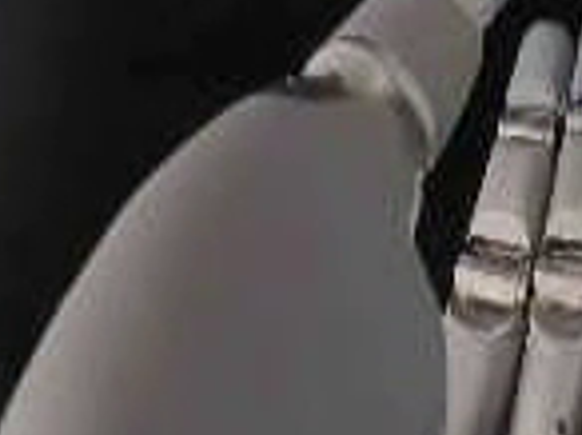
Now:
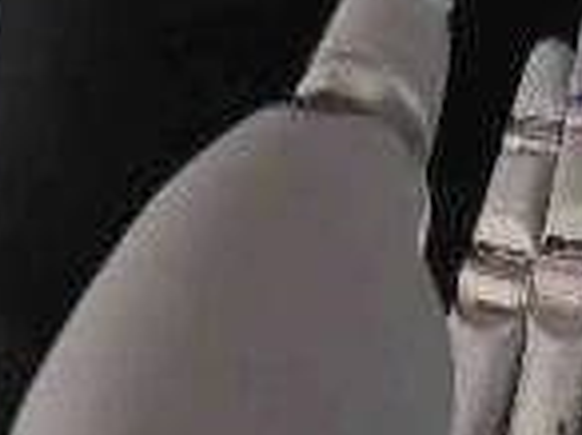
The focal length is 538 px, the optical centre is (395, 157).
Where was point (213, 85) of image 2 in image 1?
[182, 110]
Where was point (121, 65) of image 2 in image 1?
[92, 99]
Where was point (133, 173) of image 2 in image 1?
[109, 208]
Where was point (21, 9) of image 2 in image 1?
out of view
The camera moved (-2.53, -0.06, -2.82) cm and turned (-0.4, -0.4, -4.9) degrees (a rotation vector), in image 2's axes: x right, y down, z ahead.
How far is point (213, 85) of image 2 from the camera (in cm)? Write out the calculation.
Same point in image 1: (182, 110)
Lens distortion: too large to triangulate
Estimated depth: about 78.8 cm
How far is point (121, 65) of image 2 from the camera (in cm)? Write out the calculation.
Same point in image 1: (92, 99)
Lens distortion: too large to triangulate
Estimated depth: about 88.0 cm
